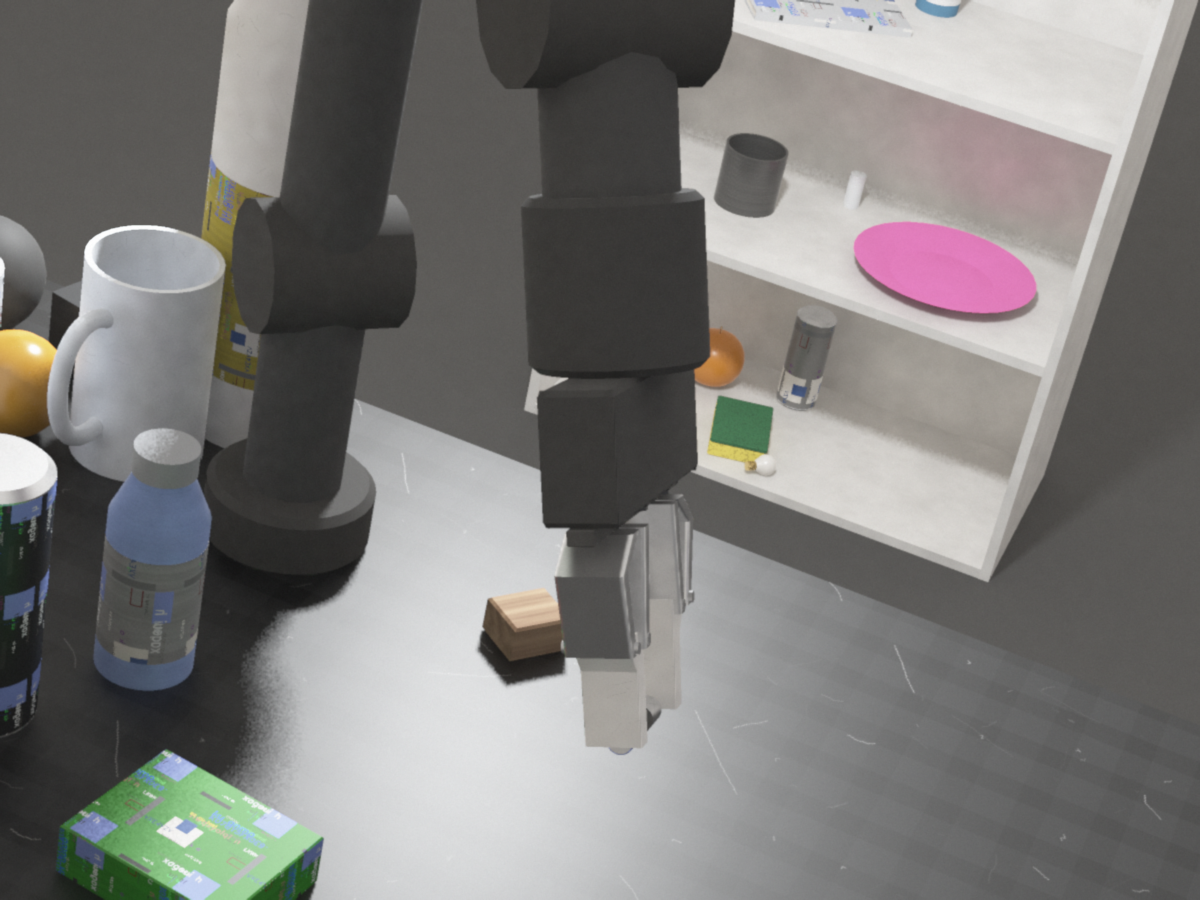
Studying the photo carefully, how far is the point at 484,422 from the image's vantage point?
3194mm

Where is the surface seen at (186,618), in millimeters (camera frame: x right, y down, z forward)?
(-190, 78, 1171)

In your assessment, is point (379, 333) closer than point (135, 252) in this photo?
No

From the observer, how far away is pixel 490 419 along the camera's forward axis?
320.2cm

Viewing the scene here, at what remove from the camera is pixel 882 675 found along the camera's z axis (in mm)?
1302

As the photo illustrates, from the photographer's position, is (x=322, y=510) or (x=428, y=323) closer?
(x=322, y=510)

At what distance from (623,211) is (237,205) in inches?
18.00

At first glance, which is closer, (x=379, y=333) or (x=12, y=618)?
(x=12, y=618)

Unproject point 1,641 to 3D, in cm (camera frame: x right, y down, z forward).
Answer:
(-25.9, 8.3, 109.9)

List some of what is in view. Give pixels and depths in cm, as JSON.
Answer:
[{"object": "block", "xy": [524, 623], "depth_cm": 124.7}, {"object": "bottle", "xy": [153, 566], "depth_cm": 114.5}]

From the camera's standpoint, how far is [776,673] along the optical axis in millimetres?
1286

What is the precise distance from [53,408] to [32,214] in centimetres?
224.2

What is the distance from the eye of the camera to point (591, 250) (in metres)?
0.890

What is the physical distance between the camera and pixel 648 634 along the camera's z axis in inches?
35.90

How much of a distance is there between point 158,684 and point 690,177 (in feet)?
6.886

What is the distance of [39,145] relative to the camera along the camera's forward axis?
3.615m

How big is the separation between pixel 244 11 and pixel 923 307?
1.842 meters

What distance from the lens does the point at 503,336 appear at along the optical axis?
11.124 feet
